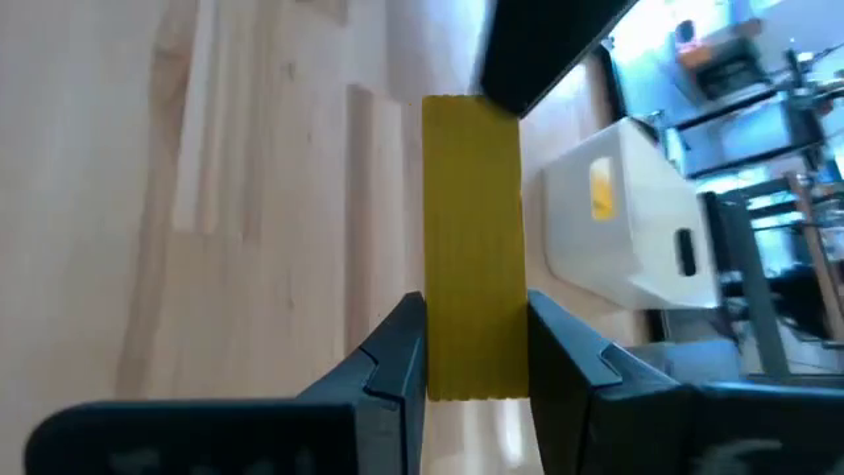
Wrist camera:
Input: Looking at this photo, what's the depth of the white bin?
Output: approx. 337 mm
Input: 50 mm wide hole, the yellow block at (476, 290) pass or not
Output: yes
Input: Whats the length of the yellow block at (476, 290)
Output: approx. 65 mm
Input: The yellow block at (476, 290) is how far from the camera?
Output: approx. 91 mm
